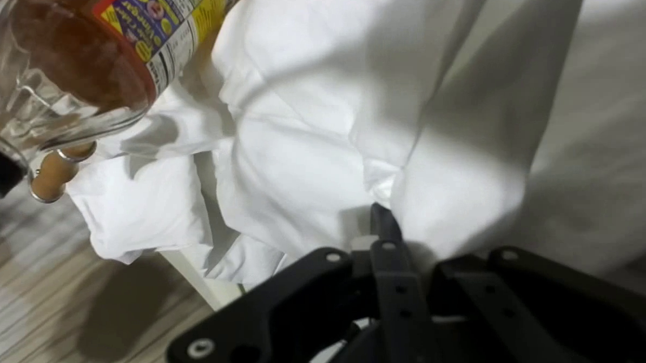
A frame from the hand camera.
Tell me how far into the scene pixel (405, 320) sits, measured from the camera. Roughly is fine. Roughly 87 mm.
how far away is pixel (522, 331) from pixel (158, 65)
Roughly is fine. The distance is about 184 mm.
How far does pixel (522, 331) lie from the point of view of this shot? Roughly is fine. About 81 mm.
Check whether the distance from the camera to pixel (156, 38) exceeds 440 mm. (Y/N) N.
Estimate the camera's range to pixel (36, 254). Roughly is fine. That's 612 mm.
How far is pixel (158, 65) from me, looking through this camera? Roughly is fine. Approximately 191 mm.
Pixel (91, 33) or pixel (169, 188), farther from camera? Pixel (169, 188) is the more distant one.
